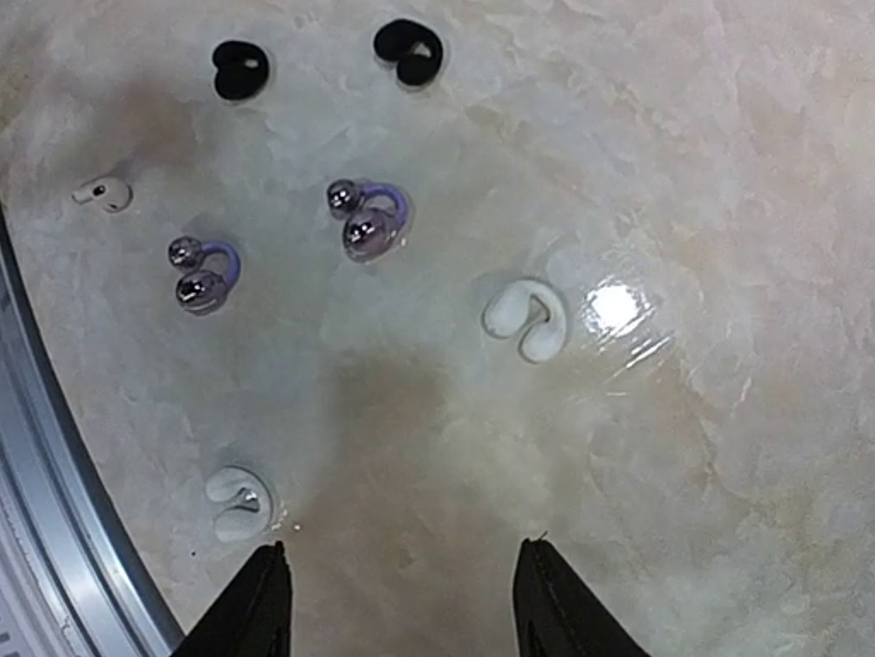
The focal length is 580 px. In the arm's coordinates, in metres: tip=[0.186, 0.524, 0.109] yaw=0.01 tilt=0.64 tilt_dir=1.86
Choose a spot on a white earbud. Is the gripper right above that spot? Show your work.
White earbud: at (508, 312)
Spot straight below the gripper: (460, 478)
Offset right in the image ≈ 0.019 m
Offset up in the image ≈ 0.055 m
Image right, in the arm's axes = (cos(yaw), sin(yaw)) = (cos(0.01), sin(0.01)) = (1.000, 0.010)
Image up, in the arm's axes = (-sin(yaw), cos(yaw)) = (-0.010, 1.000)
Move = offset right · image right + offset up · image up = 0.019 · (1.000, 0.010) + 0.055 · (-0.010, 1.000) = (0.018, 0.055) m
New position = tip + move = (0.186, 0.524) + (0.018, 0.055) = (0.204, 0.579) m
Length of the move = √(0.018² + 0.055²) = 0.058 m
Lined up (within 0.02 m)? 0.058 ≥ 0.02, so no
